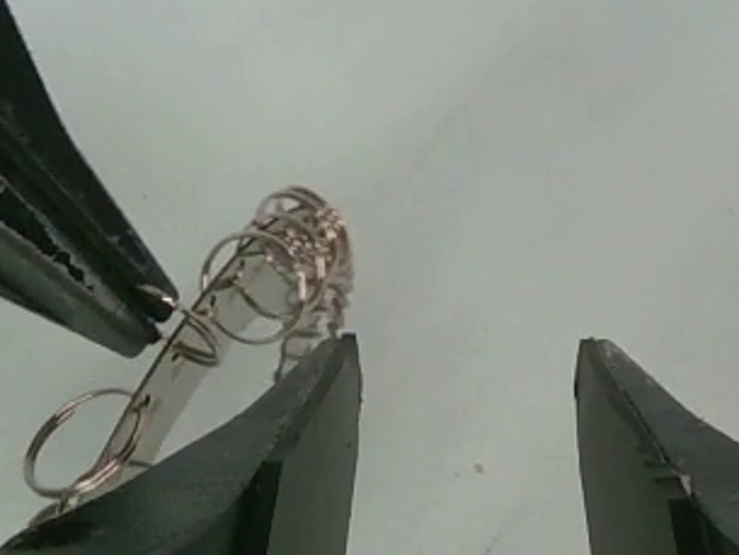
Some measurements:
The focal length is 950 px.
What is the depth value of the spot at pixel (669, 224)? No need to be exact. 50 centimeters
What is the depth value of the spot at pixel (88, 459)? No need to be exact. 40 centimeters
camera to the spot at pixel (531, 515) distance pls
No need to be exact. 41 centimeters
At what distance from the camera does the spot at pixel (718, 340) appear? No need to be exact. 47 centimeters
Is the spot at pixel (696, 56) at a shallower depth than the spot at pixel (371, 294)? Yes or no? No
